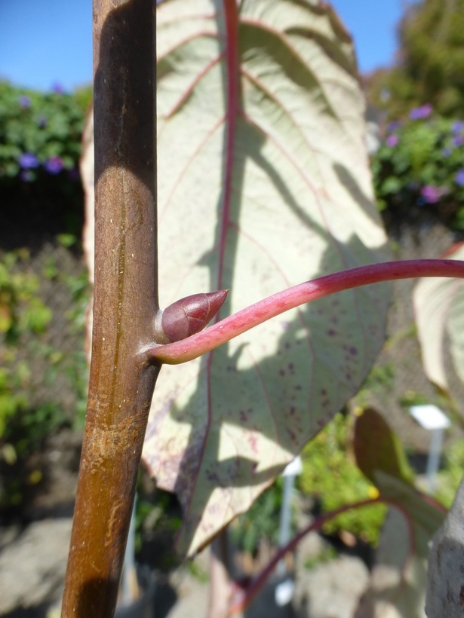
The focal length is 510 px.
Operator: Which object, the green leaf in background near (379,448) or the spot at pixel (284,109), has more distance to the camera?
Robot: green leaf in background near (379,448)
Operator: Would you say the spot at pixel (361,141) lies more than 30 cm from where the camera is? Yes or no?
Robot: no
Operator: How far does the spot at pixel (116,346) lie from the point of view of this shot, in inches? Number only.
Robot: 4.4
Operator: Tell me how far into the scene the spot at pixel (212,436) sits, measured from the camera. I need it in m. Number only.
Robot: 0.150
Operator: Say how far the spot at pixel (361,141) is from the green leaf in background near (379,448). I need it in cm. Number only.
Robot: 14.5
